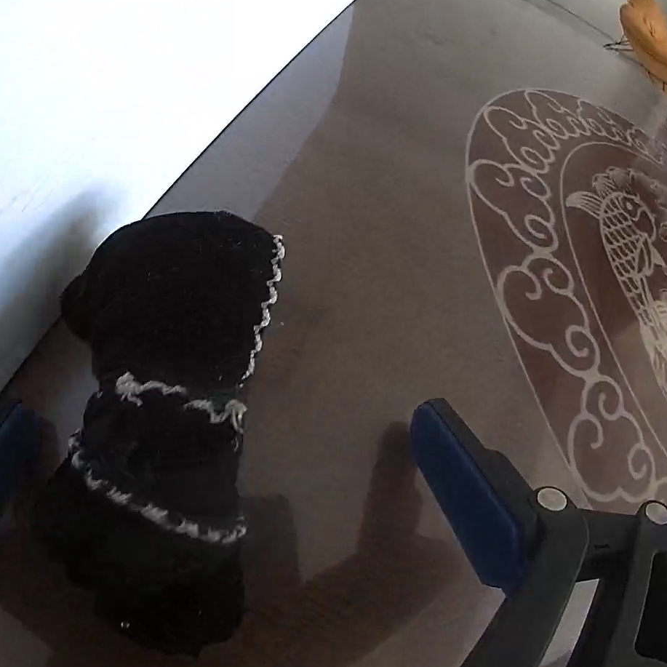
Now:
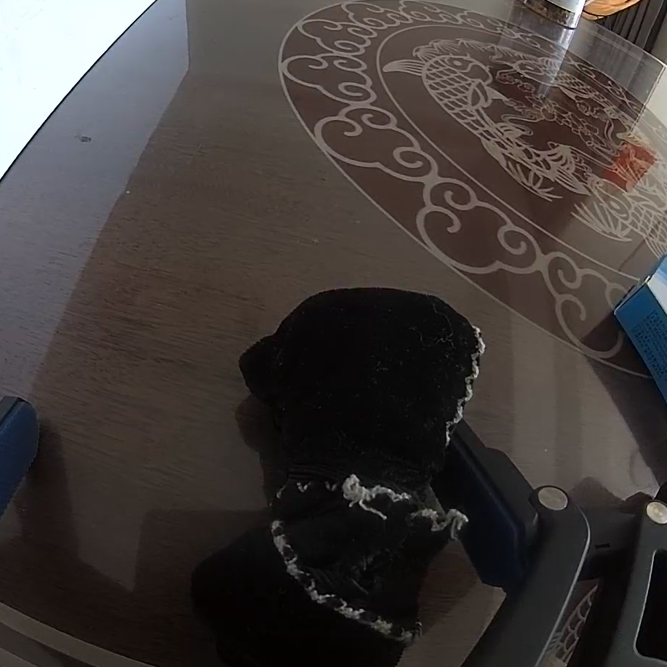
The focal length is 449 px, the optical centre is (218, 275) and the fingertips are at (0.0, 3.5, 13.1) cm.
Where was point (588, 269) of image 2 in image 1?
out of view
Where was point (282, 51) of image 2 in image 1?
[469, 147]
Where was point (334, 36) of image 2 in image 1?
[520, 138]
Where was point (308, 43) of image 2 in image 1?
[494, 142]
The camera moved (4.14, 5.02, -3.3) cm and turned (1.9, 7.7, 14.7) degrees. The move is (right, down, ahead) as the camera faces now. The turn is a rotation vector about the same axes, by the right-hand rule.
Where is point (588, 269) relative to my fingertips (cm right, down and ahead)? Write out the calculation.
Same point in image 1: out of view, so can't triangulate
Depth ≈ 15.2 cm
Right of the camera ≈ 16.7 cm
Down from the camera ≈ -0.3 cm
Offset = (right, down, depth) - fingertips = (16.7, -0.3, 15.2) - (0.0, 3.5, 13.1) = (16.7, -3.8, 2.1) cm
Would closing now pinch that exact spot? no
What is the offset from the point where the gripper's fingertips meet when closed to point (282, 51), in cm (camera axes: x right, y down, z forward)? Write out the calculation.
Same point in image 1: (469, 147)
Lens distortion: too large to triangulate
Depth ≈ 24.6 cm
Right of the camera ≈ 3.9 cm
Down from the camera ≈ -13.6 cm
Offset = (right, down, depth) - fingertips = (3.9, -13.6, 24.6) - (0.0, 3.5, 13.1) = (3.9, -17.1, 11.5) cm
Would closing now pinch that exact spot? no
